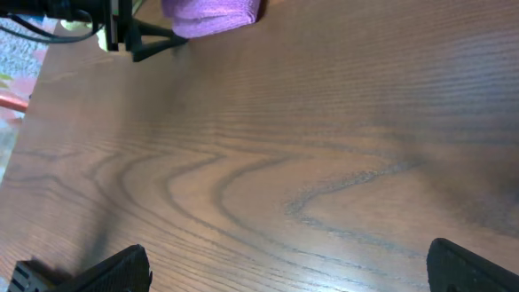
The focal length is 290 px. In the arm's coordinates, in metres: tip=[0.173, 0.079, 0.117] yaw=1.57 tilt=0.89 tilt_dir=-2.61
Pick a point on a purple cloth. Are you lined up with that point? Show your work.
Purple cloth: at (201, 17)
Spot straight below the gripper: (381, 257)
Offset right in the picture ≈ -0.181 m
Offset up in the picture ≈ 0.276 m
Picture right, in the arm's axes = (cos(yaw), sin(yaw)) = (cos(1.57), sin(1.57)) = (0.001, 1.000)
Picture up, in the arm's axes = (-sin(yaw), cos(yaw)) = (-1.000, 0.001)
Move = offset right · picture right + offset up · picture up = -0.181 · (0.001, 1.000) + 0.276 · (-1.000, 0.001) = (-0.276, -0.181) m
New position = tip + move = (0.173, 0.079) + (-0.276, -0.181) = (-0.103, -0.102) m
Distance to move = √((-0.276)² + (-0.181)²) = 0.330 m
Lined up (within 0.02 m)? 0.330 ≥ 0.02, so no
